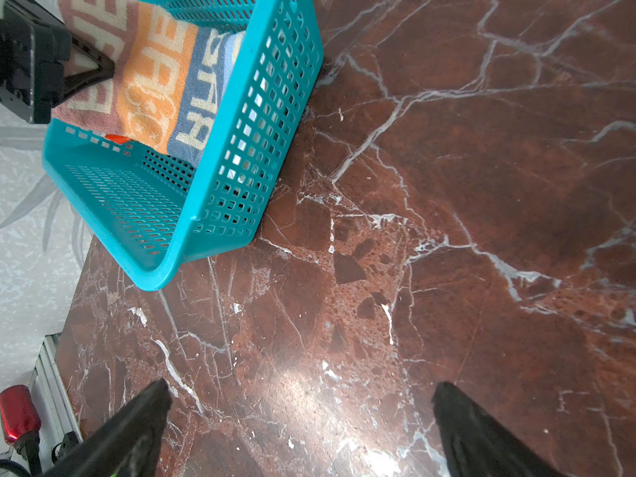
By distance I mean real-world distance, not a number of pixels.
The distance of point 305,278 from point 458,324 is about 119 mm.
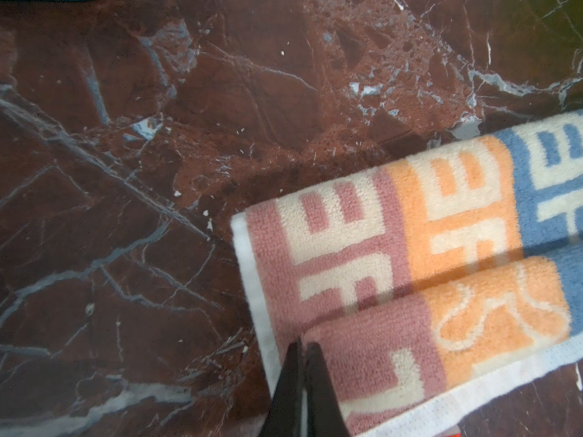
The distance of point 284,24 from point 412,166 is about 100 mm.
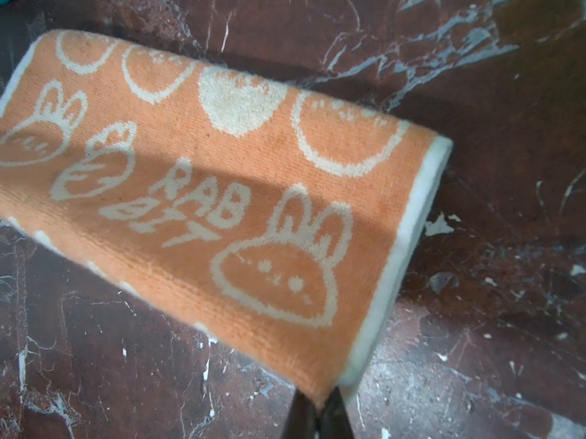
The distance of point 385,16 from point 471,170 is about 76 mm.
